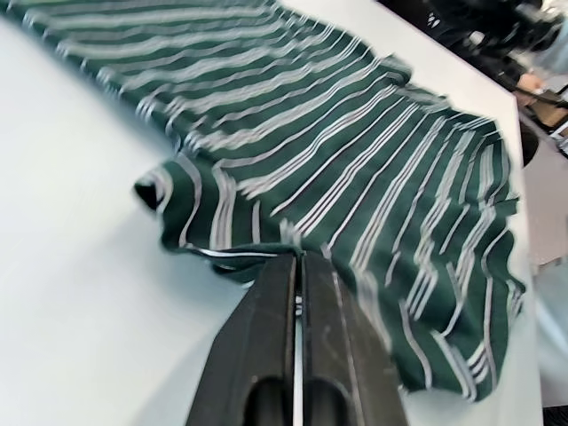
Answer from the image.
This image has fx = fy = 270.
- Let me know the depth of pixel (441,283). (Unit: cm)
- About 15.6 centimeters.
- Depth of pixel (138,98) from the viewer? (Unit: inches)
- The camera is 6.2 inches from pixel (138,98).
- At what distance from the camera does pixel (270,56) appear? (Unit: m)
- That's 0.273 meters.
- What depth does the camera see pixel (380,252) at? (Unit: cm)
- Depth: 16.1 centimeters.
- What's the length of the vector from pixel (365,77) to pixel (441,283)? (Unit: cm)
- approx 28.3 centimeters
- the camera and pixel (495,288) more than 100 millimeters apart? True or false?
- true
